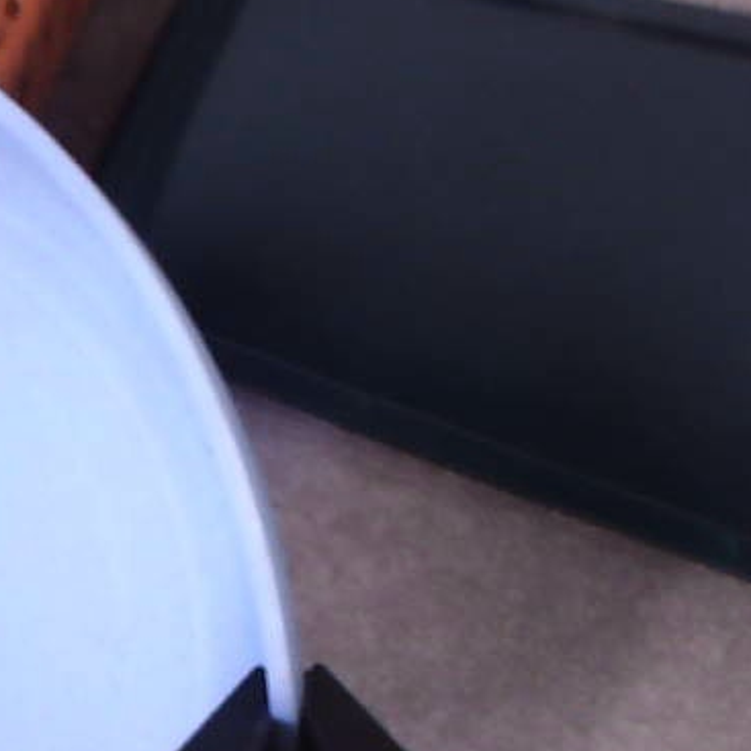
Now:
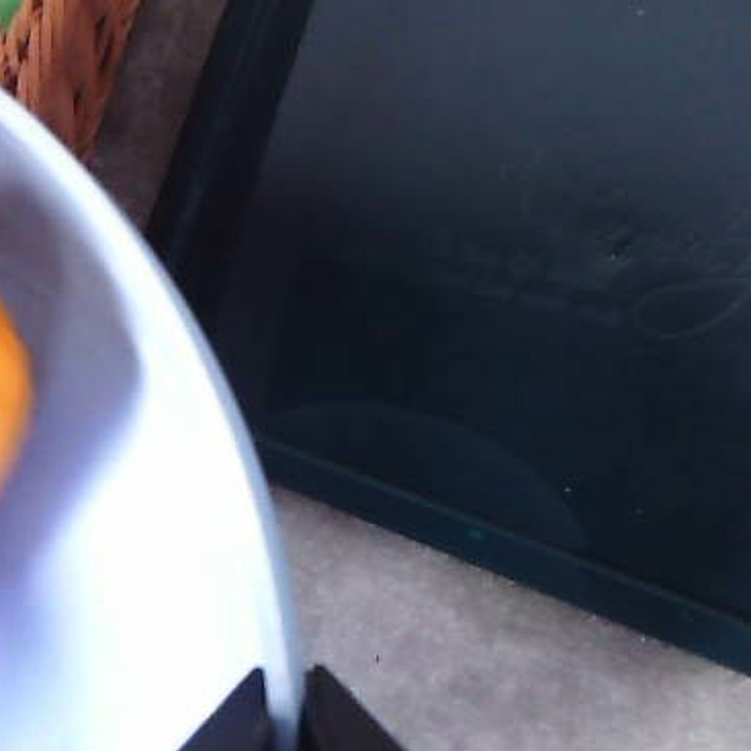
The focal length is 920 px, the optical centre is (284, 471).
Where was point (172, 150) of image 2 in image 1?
[122, 90]
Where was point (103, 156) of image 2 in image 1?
[56, 89]
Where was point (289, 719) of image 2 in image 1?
on the gripper
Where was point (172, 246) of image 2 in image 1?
[118, 167]
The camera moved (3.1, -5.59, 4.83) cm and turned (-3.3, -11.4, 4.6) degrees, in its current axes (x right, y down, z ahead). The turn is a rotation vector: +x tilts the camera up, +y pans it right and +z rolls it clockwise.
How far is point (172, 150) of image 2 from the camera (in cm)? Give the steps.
In image 1: (122, 90)
Lens distortion: small
Corrected for the turn = (122, 90) rotated by (3.3, 11.4, -4.6) degrees = (273, 41)
Disparity in y = 41 - 150 = -109 px
Pixels from centre = 41 - 471 = -430 px
Depth = (focal length × move down - pixels from centre × move ahead) / disparity = (920 × (-5.59) - (-430) × 4.83) / (-109) = (-5142.8 - (-2076.9)) / (-109) = -3065.9 / (-109) = 28.1 cm
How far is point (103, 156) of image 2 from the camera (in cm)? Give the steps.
In image 1: (56, 89)
Lens distortion: small
Corrected for the turn = (56, 89) rotated by (3.3, 11.4, -4.6) degrees = (209, 51)
Disparity in x = 209 - 103 = 106 px
Pixels from centre = 209 - 284 = -75 px
Depth = (focal length × move right - pixels from centre × move ahead) / disparity = (920 × 3.1 - (-75) × 4.83) / 106 = (2852 - (-362.25)) / 106 = 3214.25 / 106 = 30.3 cm
